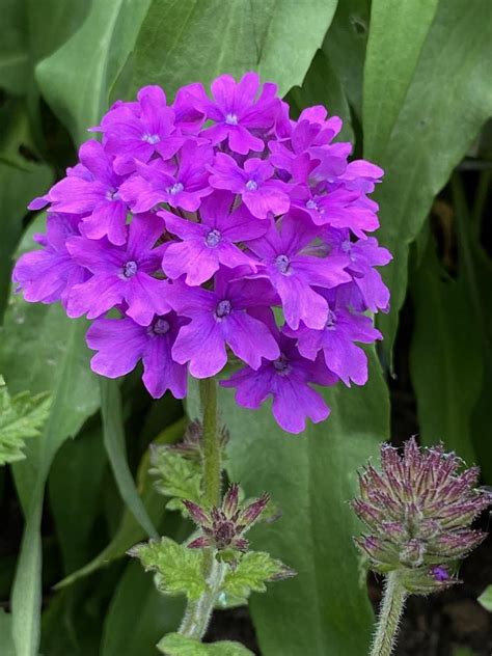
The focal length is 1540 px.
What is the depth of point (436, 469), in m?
0.26
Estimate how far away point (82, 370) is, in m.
0.35
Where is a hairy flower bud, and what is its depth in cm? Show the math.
Position in the image: (418, 514)
Edge pixels: (412, 437), (422, 593)
Apparent size = sqrt((422 - 412)^2 + (593 - 437)^2) = 156 px
Actual size ≈ 2.6 cm
Depth = focal length * actual size / apparent size = 1540 * 2.6 / 156 = 25.7 cm
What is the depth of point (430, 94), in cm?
34.1
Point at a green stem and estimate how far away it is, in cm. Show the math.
Position in the image: (211, 498)
Edge pixels: (200, 637), (213, 380)
Apparent size = sqrt((213 - 200)^2 + (637 - 380)^2) = 257 px
Actual size ≈ 4.7 cm
Depth = focal length * actual size / apparent size = 1540 * 4.7 / 257 = 28.2 cm
